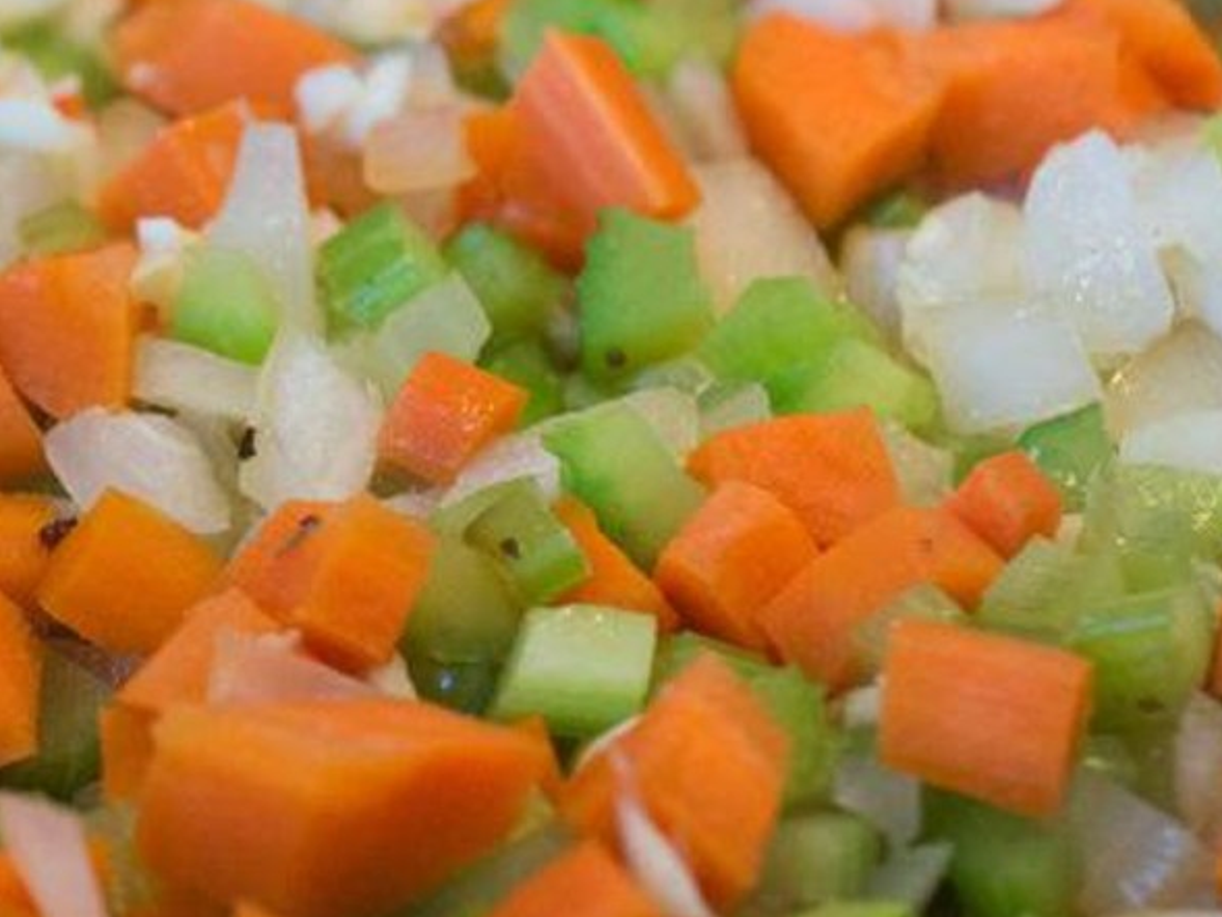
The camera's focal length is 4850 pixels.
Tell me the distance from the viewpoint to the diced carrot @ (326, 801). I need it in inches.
around 9.7 inches

